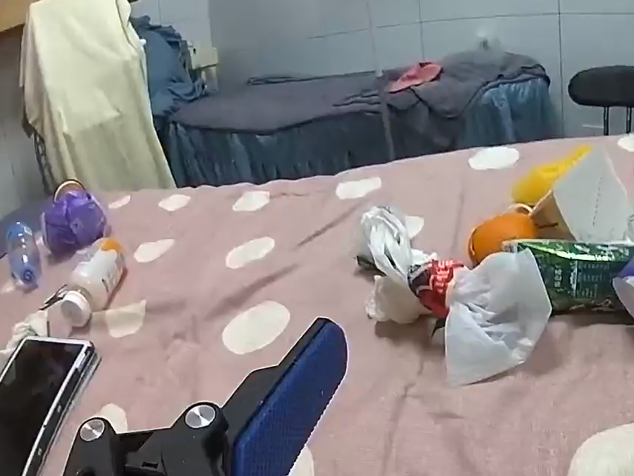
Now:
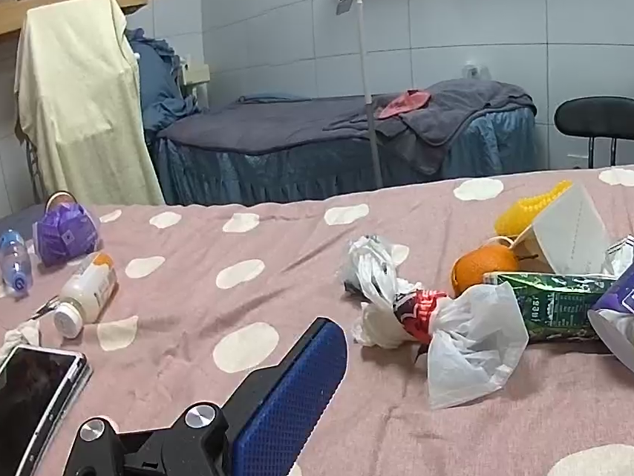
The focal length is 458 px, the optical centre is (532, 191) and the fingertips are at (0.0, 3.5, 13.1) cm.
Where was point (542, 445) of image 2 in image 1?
[568, 423]
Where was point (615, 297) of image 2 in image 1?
out of view
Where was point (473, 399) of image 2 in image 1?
[494, 374]
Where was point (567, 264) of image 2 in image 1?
[589, 231]
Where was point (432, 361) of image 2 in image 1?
[450, 335]
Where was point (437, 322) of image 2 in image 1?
[455, 293]
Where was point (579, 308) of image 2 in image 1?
[603, 277]
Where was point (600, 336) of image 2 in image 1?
[625, 306]
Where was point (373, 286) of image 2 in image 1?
[387, 258]
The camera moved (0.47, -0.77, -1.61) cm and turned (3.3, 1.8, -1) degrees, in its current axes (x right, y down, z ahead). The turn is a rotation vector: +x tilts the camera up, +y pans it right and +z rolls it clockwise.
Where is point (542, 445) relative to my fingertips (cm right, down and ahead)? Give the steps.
Same point in image 1: (568, 423)
Lens distortion: too large to triangulate
Depth ≈ 22.9 cm
Right of the camera ≈ 0.5 cm
Down from the camera ≈ 14.3 cm
Offset = (right, down, depth) - fingertips = (0.5, 14.3, 22.9) - (0.0, 3.5, 13.1) = (0.5, 10.8, 9.8) cm
Between the fingers? no
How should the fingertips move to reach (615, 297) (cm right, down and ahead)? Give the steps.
Same point in image 1: out of view, so can't triangulate
Depth ≈ 28.2 cm
Right of the camera ≈ 5.2 cm
Down from the camera ≈ 6.7 cm
Offset = (right, down, depth) - fingertips = (5.2, 6.7, 28.2) - (0.0, 3.5, 13.1) = (5.2, 3.2, 15.1) cm
Between the fingers? no
